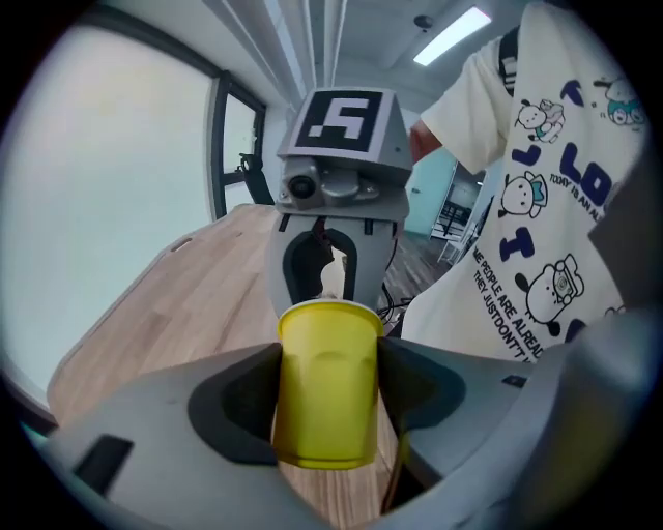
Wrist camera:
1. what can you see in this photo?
yellow cup, gripper, wooden table, person in a printed white shirt, windows, ceiling light
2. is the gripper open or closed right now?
partly closed, gripping something
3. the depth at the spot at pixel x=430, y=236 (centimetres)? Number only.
328.9
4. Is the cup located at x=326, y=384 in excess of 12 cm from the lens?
no
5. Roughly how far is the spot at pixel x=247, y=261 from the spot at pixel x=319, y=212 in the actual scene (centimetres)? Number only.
44.2
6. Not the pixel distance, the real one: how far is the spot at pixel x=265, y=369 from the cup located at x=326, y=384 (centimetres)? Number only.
2.8
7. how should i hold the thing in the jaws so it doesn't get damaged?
grip it gently around the sides so the thin wall doesn't get crushed.
